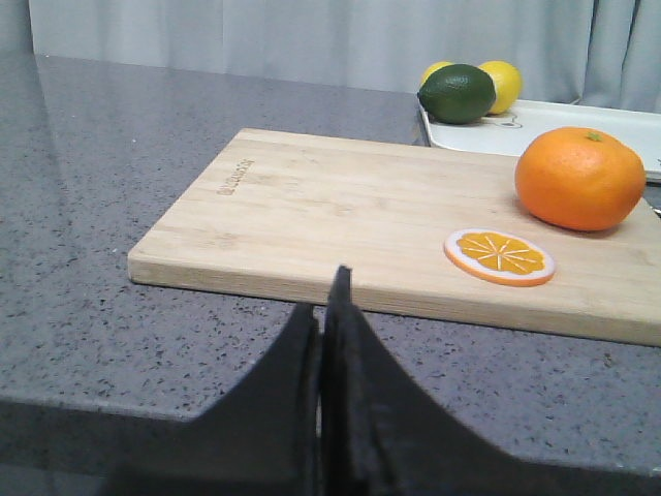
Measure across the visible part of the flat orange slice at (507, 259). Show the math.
Physical span ≈ 5.8 cm
Edge pixels: (444, 245), (553, 270)
Span in the image = √((553 − 444)² + (270 − 245)²) = 112 px
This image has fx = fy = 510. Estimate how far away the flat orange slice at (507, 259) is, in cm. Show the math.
Distance = focal length × physical span ÷ span in the image = 510 × 5.8 ÷ 112 = 26.4 cm
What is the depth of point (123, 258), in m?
0.28
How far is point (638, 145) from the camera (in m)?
0.58
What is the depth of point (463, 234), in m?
0.30
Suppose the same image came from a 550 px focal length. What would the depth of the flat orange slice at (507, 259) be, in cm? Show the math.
Distance = focal length × physical span ÷ span in the image = 550 × 5.8 ÷ 112 = 28.5 cm
